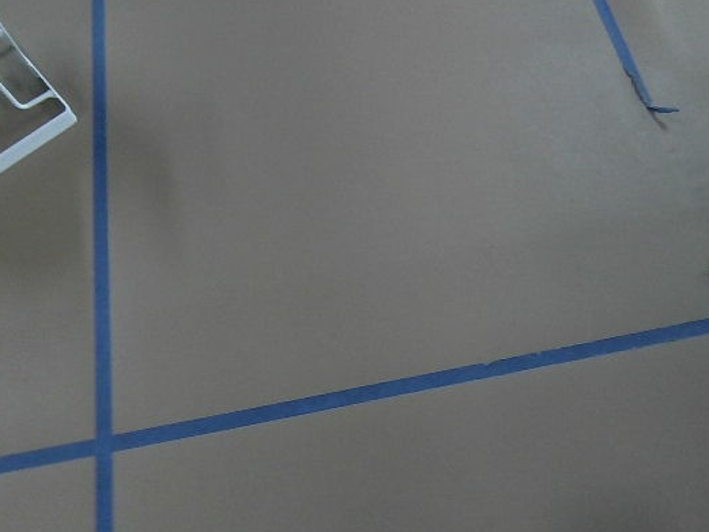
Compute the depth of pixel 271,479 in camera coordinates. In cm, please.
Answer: Approximately 37.4 centimeters.
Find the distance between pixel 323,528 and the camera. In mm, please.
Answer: Close to 363 millimeters.
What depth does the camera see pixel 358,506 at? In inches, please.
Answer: Its depth is about 14.4 inches.
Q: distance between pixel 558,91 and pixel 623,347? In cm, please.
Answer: 19.8 centimeters or so.
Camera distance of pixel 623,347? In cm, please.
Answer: 39.6 centimeters or so.
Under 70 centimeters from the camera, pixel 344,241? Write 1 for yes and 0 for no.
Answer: 1
